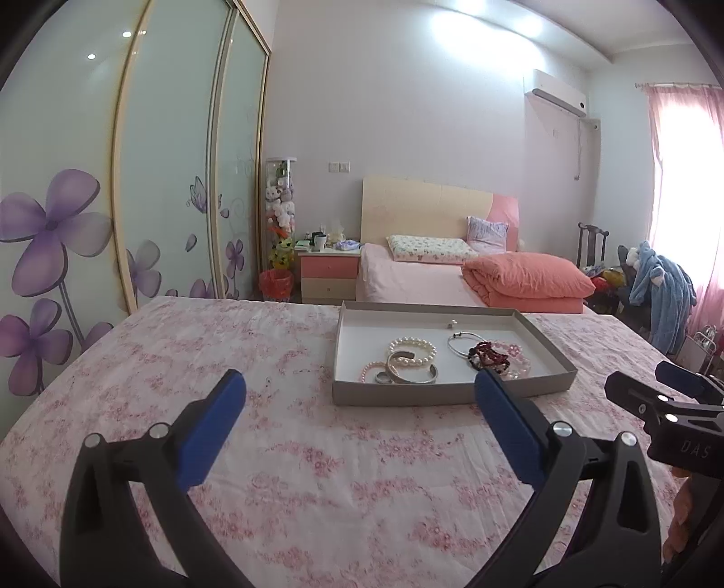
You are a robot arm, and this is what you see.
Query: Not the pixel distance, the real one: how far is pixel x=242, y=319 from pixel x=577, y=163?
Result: 3.5 m
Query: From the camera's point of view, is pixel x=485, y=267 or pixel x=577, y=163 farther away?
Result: Pixel x=577, y=163
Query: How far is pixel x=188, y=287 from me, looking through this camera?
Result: 1.2 m
